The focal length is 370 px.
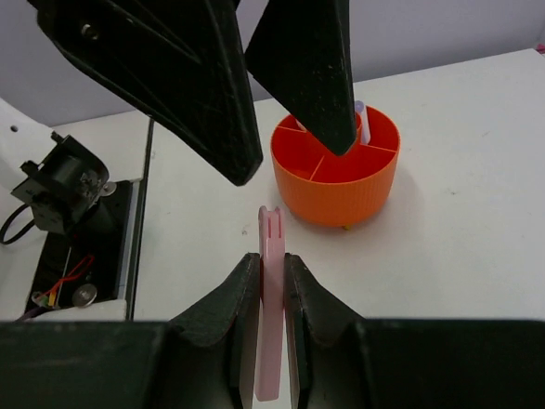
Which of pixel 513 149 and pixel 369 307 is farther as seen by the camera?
pixel 513 149

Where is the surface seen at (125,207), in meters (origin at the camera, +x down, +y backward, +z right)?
(0.005, -0.516, -0.208)

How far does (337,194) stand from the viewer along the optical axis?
39.1cm

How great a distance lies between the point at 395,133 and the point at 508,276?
0.648 ft

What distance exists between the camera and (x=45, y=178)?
1.187 feet

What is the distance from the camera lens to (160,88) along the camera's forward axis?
0.121m

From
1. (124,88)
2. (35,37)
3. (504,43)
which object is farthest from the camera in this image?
(504,43)

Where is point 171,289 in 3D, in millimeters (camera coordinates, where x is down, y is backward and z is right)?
(100, -428, -119)

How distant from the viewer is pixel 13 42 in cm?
57.2

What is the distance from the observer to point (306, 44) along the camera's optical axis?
16.7cm

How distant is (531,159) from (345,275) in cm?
31.3

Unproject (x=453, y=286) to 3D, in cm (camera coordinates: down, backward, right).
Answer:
(8.8, -38.9, 19.4)

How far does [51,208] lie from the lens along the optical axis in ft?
1.252

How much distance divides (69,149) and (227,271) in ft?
0.714

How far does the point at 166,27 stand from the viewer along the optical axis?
110 millimetres

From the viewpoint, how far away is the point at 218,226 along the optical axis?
0.481 metres

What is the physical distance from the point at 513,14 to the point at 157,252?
0.730 metres

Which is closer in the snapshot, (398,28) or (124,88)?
(124,88)

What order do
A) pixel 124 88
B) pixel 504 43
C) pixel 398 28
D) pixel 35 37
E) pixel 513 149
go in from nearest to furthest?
pixel 124 88 < pixel 513 149 < pixel 35 37 < pixel 398 28 < pixel 504 43

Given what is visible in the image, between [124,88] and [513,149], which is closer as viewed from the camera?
[124,88]

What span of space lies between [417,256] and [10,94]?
704 mm

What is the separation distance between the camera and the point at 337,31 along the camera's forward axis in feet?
0.518

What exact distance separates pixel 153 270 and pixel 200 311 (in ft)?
1.278
